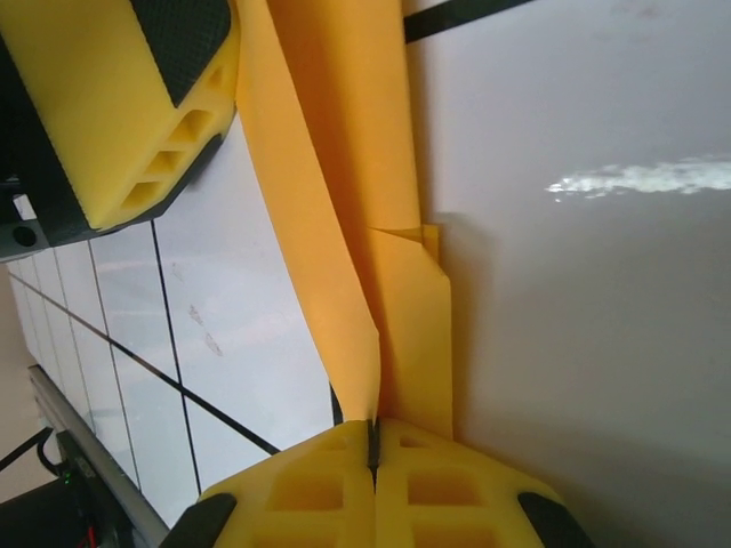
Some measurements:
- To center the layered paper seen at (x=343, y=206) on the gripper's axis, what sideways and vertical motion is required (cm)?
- Left 0.6 centimetres / up 4.7 centimetres.
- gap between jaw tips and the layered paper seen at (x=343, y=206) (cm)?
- Approx. 4.9 centimetres.
